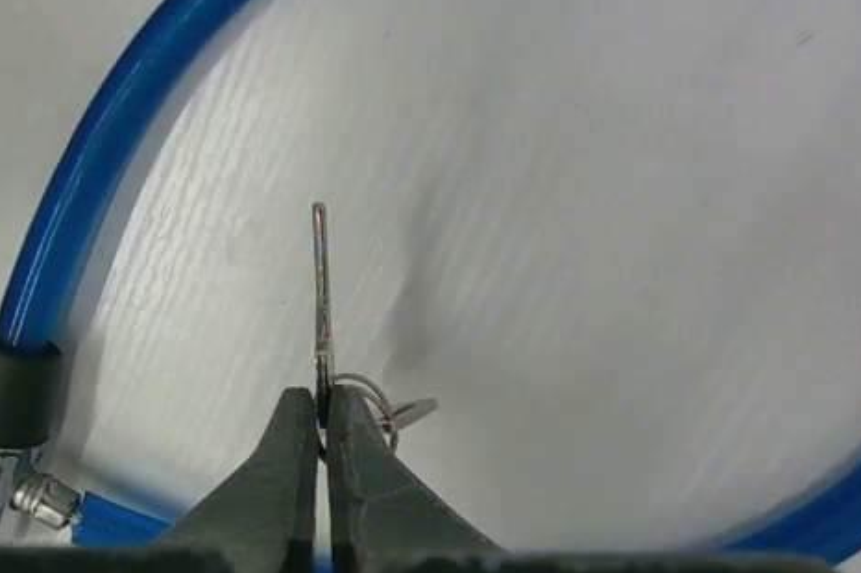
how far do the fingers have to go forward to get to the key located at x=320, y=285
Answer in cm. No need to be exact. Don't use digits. Four centimetres
